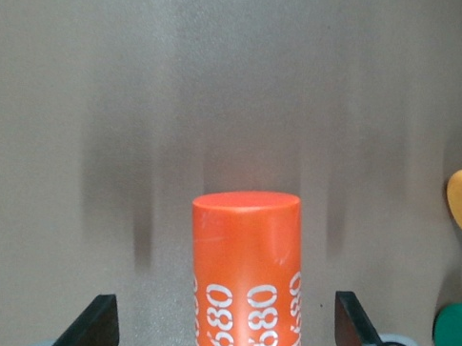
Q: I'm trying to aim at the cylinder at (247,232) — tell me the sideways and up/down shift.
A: right by 0.3 in / up by 1.6 in
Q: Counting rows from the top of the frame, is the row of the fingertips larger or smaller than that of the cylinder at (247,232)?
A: larger
